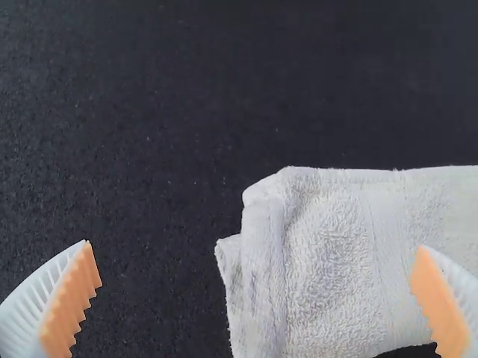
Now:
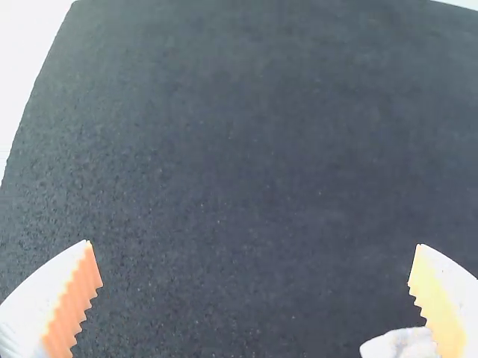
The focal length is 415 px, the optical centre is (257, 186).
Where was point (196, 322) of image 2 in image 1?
[148, 142]
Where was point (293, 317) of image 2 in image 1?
[276, 133]
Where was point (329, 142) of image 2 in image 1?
out of view
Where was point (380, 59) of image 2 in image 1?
out of view
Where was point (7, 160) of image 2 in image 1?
out of view
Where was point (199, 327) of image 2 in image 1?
[150, 149]
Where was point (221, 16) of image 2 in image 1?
out of view
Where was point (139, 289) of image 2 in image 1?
[77, 108]
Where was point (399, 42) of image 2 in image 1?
out of view
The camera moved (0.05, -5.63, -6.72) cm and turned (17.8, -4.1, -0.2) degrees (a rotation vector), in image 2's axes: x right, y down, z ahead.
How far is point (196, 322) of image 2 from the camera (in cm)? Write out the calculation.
Same point in image 1: (148, 142)
Lens distortion: too large to triangulate
Depth ≈ 28.9 cm
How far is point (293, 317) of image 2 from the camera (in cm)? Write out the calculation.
Same point in image 1: (276, 133)
Lens distortion: too large to triangulate
Depth ≈ 29.6 cm
